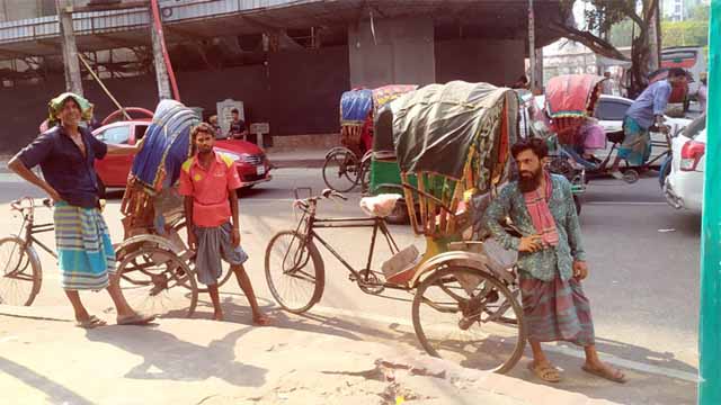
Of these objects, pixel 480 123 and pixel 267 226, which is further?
pixel 267 226

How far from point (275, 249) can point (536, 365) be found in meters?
2.44

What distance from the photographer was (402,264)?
5.14m

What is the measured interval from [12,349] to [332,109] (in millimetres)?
17188

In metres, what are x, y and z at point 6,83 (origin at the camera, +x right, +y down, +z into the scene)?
(-14.07, -4.72, 26.83)

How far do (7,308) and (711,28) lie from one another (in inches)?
226

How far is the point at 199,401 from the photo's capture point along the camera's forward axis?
3.65 m

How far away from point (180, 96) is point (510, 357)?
20845mm

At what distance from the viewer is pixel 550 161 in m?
9.13

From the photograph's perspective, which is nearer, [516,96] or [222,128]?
[516,96]

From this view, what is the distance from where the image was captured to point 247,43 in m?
22.1

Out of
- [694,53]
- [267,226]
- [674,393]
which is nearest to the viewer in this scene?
[674,393]

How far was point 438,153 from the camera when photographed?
16.3 feet

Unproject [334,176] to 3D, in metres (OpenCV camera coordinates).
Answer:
(-0.56, -0.56, 14.27)

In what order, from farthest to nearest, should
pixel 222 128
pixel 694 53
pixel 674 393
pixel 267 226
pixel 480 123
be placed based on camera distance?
pixel 694 53
pixel 222 128
pixel 267 226
pixel 480 123
pixel 674 393

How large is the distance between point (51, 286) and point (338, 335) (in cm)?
350

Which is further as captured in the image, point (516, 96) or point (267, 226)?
point (267, 226)

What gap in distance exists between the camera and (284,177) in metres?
15.8

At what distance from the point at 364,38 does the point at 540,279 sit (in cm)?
1597

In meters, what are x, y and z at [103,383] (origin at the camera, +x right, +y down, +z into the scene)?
(-1.51, 1.06, 3.95)

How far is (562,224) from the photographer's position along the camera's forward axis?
419 cm

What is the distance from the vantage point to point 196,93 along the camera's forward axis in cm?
2314

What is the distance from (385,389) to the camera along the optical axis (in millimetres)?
3723
